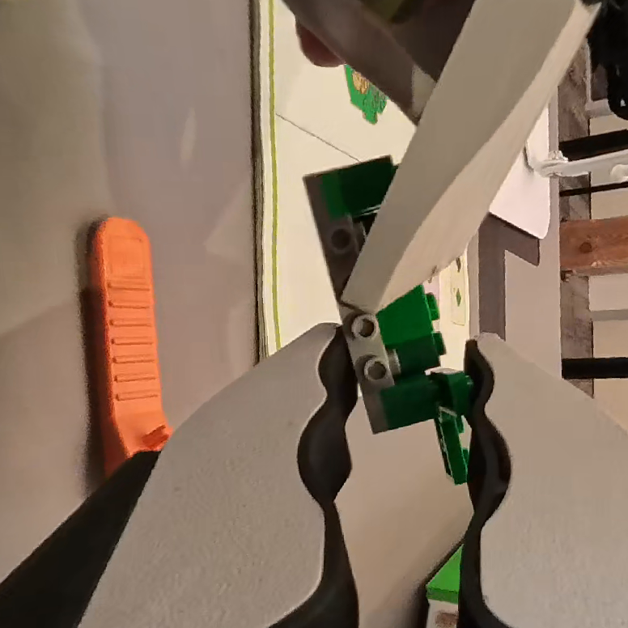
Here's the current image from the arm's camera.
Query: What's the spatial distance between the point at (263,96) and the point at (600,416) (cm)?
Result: ~16.8 cm
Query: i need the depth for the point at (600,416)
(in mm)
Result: ~94 mm
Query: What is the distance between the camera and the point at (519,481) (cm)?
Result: ~8.3 cm
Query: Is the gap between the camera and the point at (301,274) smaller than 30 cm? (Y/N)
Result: Y
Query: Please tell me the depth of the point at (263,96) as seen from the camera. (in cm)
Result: ~22.7 cm
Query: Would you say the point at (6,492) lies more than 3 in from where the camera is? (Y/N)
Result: Y
